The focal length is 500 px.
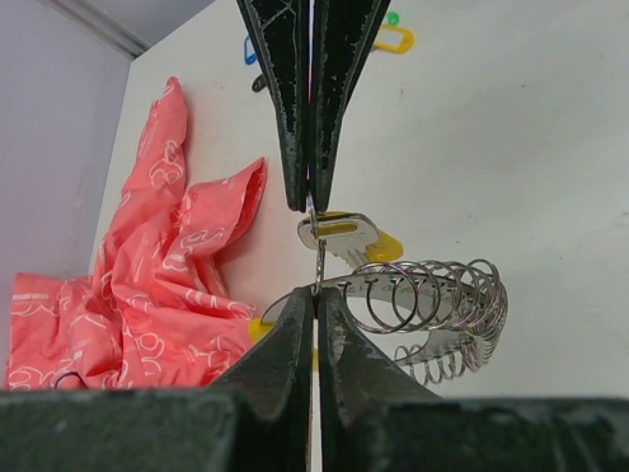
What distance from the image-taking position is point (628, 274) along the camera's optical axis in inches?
11.14

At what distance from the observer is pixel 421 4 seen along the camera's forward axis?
46.1 cm

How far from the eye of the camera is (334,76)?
0.119 m

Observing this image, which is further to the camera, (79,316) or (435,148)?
(79,316)

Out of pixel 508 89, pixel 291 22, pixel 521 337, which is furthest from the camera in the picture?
pixel 508 89

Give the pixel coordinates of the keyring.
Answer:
[431,309]

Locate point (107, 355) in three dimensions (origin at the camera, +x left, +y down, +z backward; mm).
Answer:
(175, 101, -422)

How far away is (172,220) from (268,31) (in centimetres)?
44.8

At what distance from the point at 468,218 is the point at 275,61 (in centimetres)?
27.1

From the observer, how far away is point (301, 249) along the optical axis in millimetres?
449

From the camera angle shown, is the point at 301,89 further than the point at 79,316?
No

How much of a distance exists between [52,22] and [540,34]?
2.376ft

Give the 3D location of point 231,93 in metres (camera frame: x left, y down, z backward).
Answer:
(0.102, -0.175, -0.611)

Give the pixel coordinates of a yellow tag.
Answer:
[385,247]

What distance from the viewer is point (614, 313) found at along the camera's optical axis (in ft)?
0.921

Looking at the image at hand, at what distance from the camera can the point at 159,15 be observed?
2.709 feet

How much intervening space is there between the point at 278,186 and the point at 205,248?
0.106 metres

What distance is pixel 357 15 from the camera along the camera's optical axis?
114mm

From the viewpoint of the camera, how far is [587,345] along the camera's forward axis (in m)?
0.284
